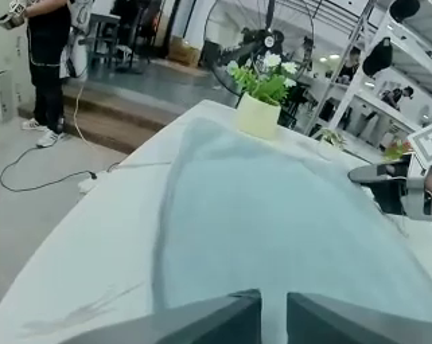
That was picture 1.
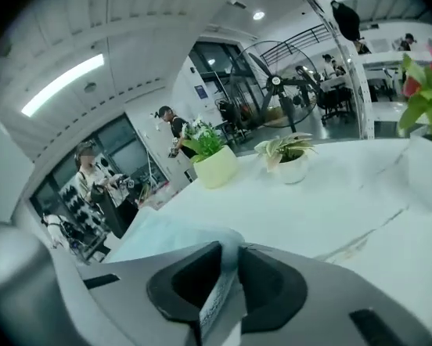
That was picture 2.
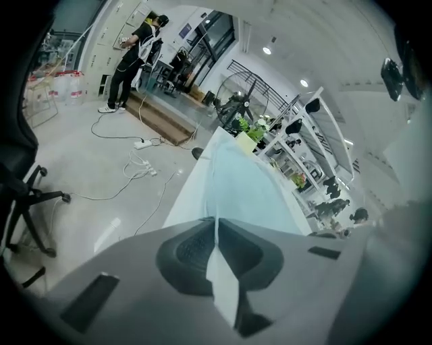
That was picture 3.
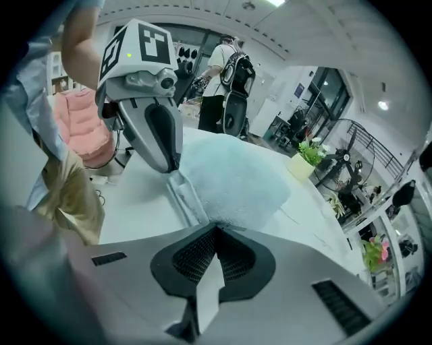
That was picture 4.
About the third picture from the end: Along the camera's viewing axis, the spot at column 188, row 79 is 307.7 centimetres out.
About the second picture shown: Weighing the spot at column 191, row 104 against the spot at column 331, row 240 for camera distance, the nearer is the spot at column 331, row 240.
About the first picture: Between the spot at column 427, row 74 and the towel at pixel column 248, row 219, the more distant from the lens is the spot at column 427, row 74.
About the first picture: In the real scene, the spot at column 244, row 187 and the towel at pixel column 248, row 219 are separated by 6.0 centimetres, point to point.
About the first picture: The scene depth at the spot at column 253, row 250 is 15.1 centimetres.
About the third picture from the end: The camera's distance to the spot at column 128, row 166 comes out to 265.5 centimetres.
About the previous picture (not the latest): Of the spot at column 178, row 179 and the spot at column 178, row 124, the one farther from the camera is the spot at column 178, row 124.
